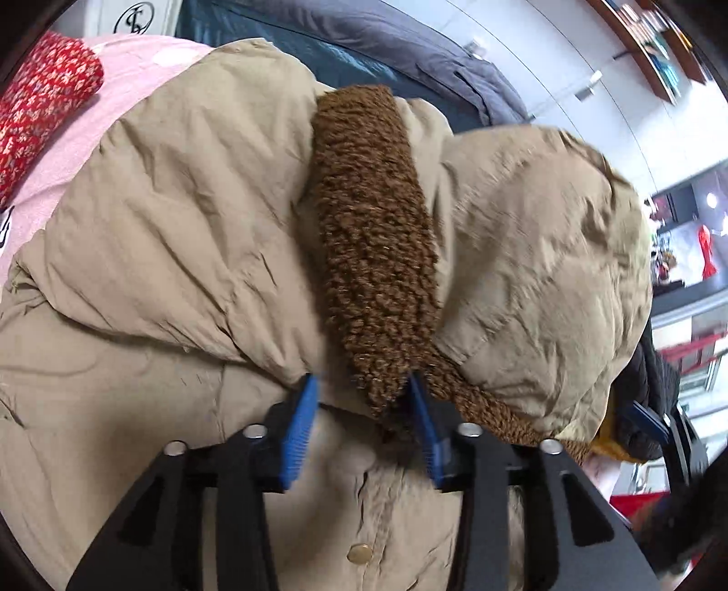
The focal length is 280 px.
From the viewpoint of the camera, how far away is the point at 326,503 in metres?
0.123

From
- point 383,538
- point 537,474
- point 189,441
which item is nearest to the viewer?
point 537,474

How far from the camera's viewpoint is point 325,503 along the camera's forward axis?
123 millimetres

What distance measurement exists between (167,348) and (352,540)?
0.486 feet

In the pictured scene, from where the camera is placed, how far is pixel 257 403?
0.122m

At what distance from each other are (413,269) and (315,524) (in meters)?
0.143

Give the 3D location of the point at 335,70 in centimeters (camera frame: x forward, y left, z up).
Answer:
(64.3, 9.1, 72.2)

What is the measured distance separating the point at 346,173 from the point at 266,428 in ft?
0.328

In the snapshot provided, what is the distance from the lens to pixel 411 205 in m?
0.111

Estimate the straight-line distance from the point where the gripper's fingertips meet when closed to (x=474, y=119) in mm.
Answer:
805

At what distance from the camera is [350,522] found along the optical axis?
12.5cm

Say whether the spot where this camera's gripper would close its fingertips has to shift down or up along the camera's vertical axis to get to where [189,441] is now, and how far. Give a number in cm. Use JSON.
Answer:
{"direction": "down", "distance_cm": 3.2}

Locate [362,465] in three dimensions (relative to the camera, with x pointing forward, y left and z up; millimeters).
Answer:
(141, 1, -93)

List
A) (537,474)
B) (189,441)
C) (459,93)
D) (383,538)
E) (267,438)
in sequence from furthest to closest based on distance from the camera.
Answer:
(459,93), (383,538), (189,441), (267,438), (537,474)

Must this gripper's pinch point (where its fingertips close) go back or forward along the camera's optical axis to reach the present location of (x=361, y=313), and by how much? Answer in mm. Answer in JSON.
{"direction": "back", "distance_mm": 24}

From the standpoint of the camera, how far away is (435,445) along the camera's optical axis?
2.76 inches

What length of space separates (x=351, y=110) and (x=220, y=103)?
0.203ft

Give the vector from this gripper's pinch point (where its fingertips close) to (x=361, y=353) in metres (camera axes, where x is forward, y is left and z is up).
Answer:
(-0.023, 0.001, 0.015)

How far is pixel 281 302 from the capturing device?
107mm

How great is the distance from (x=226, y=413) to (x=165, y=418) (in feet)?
0.107

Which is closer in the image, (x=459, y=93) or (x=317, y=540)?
(x=317, y=540)

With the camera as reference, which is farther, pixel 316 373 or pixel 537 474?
pixel 316 373

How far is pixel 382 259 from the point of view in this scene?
0.107 meters

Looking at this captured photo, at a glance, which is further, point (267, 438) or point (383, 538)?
point (383, 538)

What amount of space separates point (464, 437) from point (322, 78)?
99.1 centimetres

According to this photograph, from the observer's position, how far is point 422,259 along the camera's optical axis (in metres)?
0.111

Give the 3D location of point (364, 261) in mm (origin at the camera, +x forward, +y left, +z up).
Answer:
(106, 0, 16)
